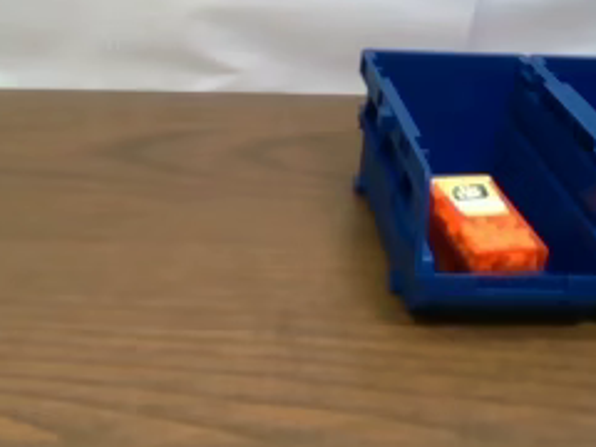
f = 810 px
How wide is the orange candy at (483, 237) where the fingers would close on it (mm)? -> 44 millimetres
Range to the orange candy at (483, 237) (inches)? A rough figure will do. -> 15 inches
